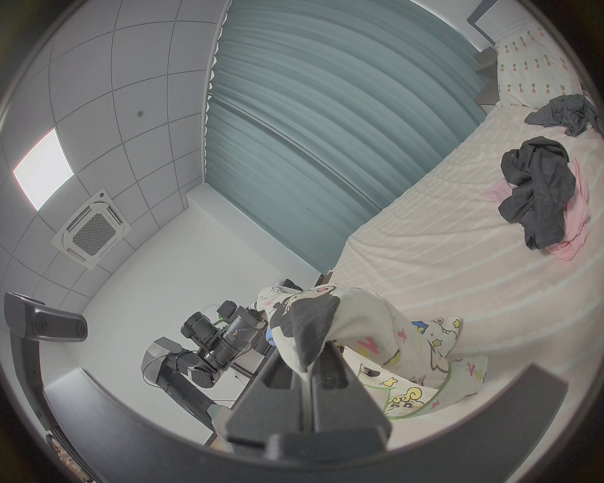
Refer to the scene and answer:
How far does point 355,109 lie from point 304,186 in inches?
38.55

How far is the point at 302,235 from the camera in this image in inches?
96.50

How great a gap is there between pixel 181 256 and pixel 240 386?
7.745 feet

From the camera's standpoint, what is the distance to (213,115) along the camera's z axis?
168.3 centimetres

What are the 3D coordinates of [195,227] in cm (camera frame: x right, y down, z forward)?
(-196.9, -25.9, 268.9)

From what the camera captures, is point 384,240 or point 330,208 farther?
point 330,208

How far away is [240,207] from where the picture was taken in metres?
2.771

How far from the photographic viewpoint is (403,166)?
3.875 ft

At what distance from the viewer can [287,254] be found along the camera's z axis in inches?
111.20

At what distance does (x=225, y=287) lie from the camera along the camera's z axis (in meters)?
2.507

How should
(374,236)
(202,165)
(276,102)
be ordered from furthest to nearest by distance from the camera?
(202,165), (276,102), (374,236)

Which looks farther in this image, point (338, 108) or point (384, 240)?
point (338, 108)

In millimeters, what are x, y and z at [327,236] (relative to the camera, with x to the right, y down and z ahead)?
(349, -75, 2220)

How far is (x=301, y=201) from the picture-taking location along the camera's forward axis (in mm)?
2013

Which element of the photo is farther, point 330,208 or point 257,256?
point 257,256

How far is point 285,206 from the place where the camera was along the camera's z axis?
2211 mm

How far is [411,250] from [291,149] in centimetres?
151.3

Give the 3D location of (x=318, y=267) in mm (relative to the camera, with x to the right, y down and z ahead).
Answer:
(297, 454, 2822)

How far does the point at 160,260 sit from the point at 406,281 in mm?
3318

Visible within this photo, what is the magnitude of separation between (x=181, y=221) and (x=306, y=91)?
9.595ft

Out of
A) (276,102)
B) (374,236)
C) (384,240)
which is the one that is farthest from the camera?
(276,102)

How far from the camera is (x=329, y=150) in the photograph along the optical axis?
4.633 feet

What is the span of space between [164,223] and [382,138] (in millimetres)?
3530
